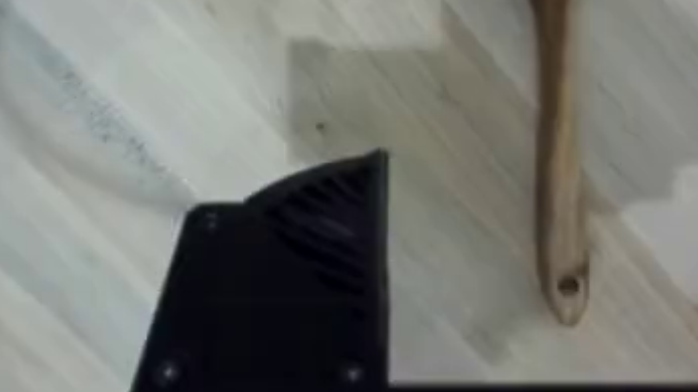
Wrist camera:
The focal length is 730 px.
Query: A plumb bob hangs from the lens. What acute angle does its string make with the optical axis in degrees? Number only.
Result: 17
